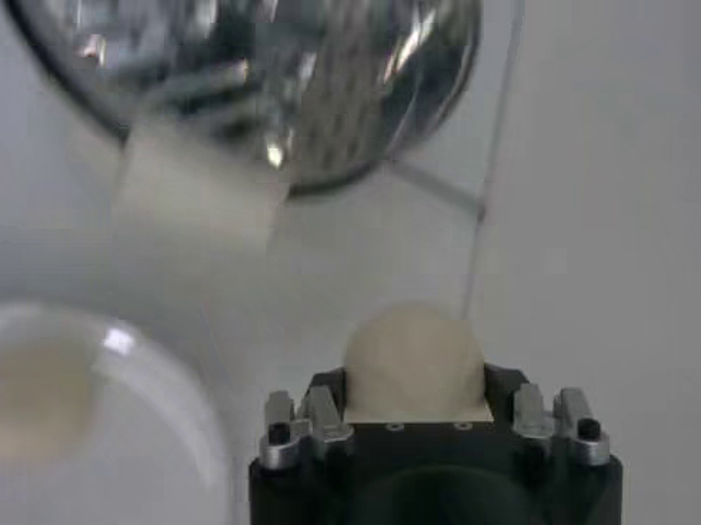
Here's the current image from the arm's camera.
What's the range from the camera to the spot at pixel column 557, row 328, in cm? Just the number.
46.6
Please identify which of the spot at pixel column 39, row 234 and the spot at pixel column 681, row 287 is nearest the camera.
spot at pixel column 39, row 234
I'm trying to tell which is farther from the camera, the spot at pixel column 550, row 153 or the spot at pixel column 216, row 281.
spot at pixel column 550, row 153
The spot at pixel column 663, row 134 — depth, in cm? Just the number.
47.1
